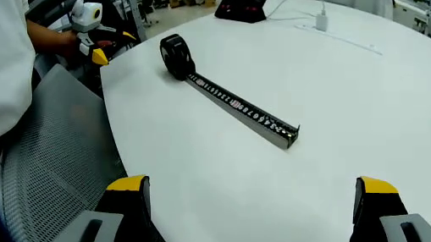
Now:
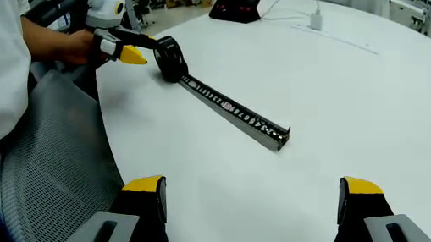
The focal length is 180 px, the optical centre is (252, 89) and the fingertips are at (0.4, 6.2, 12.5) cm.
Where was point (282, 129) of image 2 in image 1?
[291, 128]
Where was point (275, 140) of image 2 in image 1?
[285, 138]
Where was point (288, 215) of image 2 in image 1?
[298, 214]
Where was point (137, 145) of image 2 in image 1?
[140, 142]
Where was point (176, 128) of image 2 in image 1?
[183, 125]
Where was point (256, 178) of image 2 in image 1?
[265, 177]
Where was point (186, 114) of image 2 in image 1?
[193, 112]
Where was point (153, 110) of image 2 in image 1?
[159, 107]
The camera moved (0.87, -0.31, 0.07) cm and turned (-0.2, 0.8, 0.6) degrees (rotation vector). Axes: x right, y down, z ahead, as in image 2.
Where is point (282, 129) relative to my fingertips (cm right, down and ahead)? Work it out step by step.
Match in image 1: (291, 128)
Lens distortion: small
Without the rotation = (291, 128) rotated by (0.2, -0.8, -0.6) degrees = (289, 127)
Shift in x = 289 − 282 = 7 px, too small to triangulate
Estimated depth ≈ 21.9 cm
Right of the camera ≈ 3.6 cm
Down from the camera ≈ 5.1 cm
Offset = (right, down, depth) − fingertips = (3.6, 5.1, 21.9) − (0.4, 6.2, 12.5) = (3.2, -1.1, 9.4) cm
Would closing now pinch that exact spot? no
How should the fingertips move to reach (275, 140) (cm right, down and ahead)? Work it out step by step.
Match in image 1: (285, 138)
Lens distortion: small
Without the rotation = (285, 138) rotated by (0.2, -0.8, -0.6) degrees = (283, 137)
Shift in x = 283 − 275 = 8 px, too small to triangulate
Estimated depth ≈ 20.8 cm
Right of the camera ≈ 2.7 cm
Down from the camera ≈ 6.1 cm
Offset = (right, down, depth) − fingertips = (2.7, 6.1, 20.8) − (0.4, 6.2, 12.5) = (2.3, -0.1, 8.3) cm
Would closing now pinch that exact spot? no
